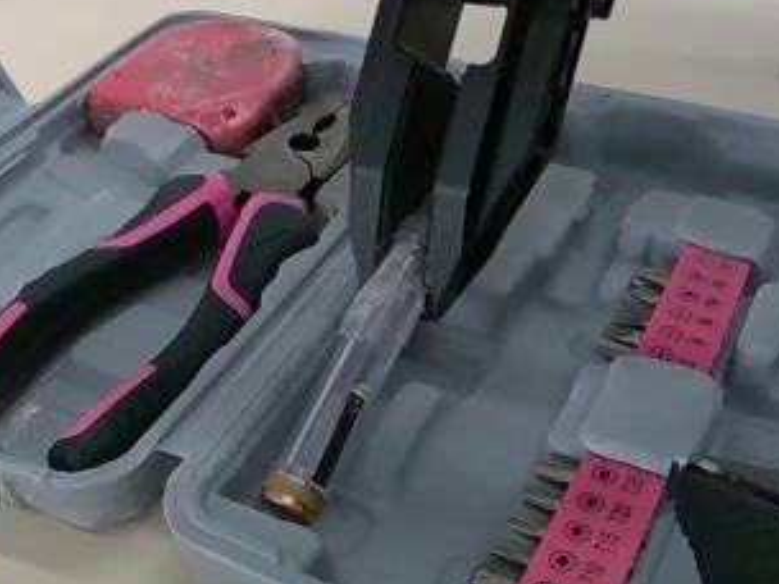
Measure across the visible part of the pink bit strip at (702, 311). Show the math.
Physical size ≈ 1.5 cm
Opposite edges: (662, 296), (732, 322)
Apparent size = √((732 - 662)² + (322 - 296)²) = 75 px
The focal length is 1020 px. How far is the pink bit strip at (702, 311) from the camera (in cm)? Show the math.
Distance = focal length × physical size / apparent size = 1020 × 1.5 / 75 = 20.4 cm
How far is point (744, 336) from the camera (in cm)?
21.4
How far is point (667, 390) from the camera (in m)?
0.20
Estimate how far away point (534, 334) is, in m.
0.24
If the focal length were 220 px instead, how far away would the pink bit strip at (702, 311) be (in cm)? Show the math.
Distance = focal length × physical size / apparent size = 220 × 1.5 / 75 = 4.4 cm
